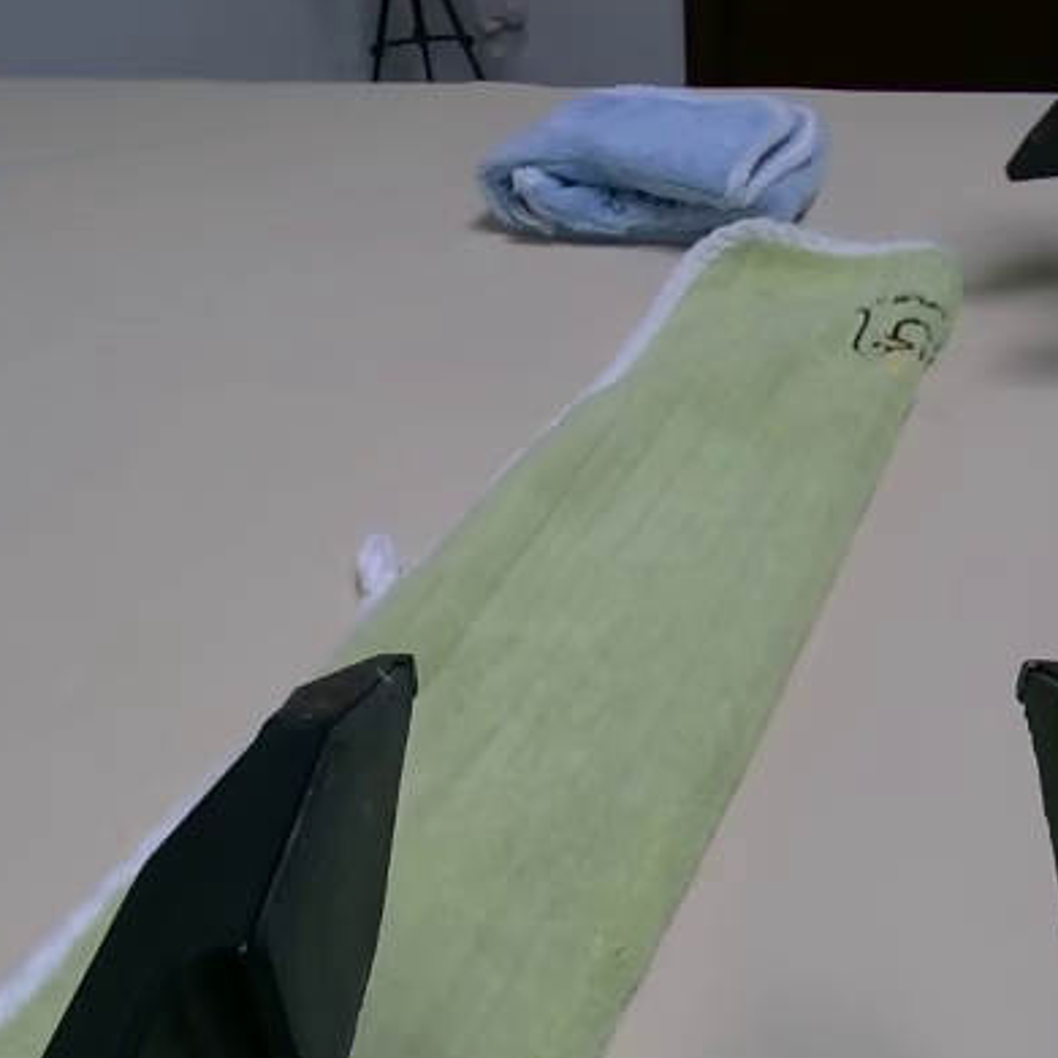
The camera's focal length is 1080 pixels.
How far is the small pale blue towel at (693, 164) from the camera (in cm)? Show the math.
Real span ≈ 17.4 cm
Edge pixels: (484, 164), (823, 164)
Apparent span = 823 - 484 = 339 px
Depth = focal length × real span / apparent span = 1080 × 17.4 / 339 = 55.4 cm
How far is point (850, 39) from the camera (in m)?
1.558
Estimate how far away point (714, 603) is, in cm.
30.8
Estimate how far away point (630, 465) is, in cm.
37.3
